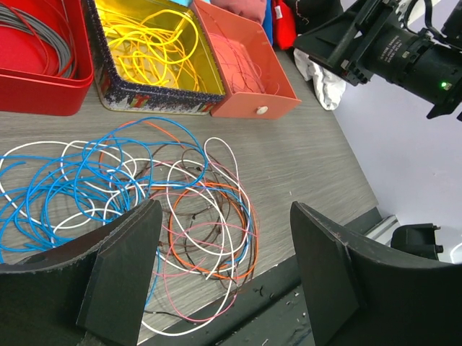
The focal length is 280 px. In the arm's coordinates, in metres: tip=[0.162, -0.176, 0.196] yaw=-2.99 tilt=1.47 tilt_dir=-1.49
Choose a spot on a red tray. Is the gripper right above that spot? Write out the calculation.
Red tray: at (27, 91)
Where the gripper would land: (111, 275)
Offset right in the picture ≈ -0.121 m
Offset up in the picture ≈ 0.140 m
Picture right, in the arm's axes = (cos(yaw), sin(yaw)) = (cos(-2.99), sin(-2.99)) = (-0.989, -0.151)
Picture up, in the arm's axes = (-sin(yaw), cos(yaw)) = (0.151, -0.989)
Move = offset right × picture right + offset up × picture up = -0.121 × (-0.989, -0.151) + 0.140 × (0.151, -0.989) = (0.141, -0.120) m
Target = tip + move = (0.162, -0.176) + (0.141, -0.120) = (0.303, -0.296) m
Length of the move = √(0.141² + (-0.120)²) = 0.185 m
Lined up (within 0.02 m)? 0.185 ≥ 0.02, so no
